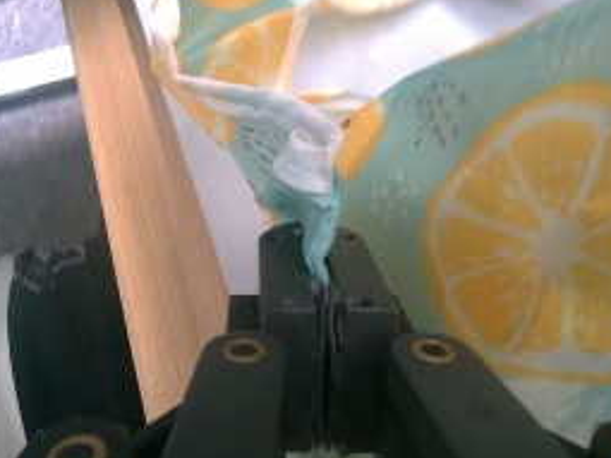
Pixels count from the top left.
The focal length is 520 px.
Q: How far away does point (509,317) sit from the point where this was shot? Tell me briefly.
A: The camera is 141 millimeters from point (509,317).
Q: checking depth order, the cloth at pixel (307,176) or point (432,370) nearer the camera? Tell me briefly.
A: Closer: point (432,370)
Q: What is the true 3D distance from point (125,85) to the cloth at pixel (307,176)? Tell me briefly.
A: Just about 135 millimeters.
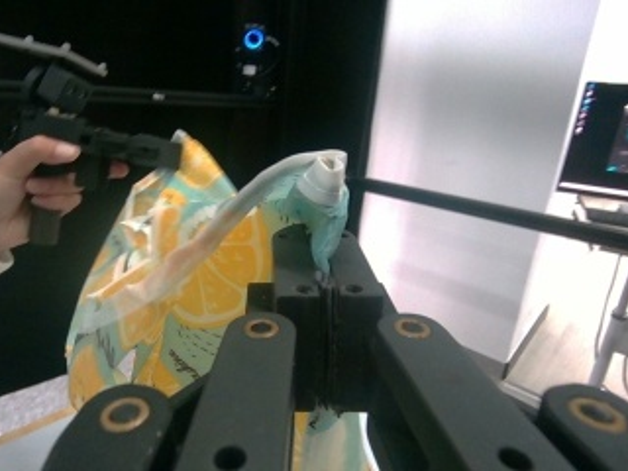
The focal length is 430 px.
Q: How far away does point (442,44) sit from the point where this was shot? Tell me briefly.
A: The camera is 1664 millimeters from point (442,44).
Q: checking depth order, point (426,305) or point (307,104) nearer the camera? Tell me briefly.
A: Closer: point (307,104)
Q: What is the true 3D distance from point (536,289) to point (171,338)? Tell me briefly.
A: Just about 2038 millimeters.
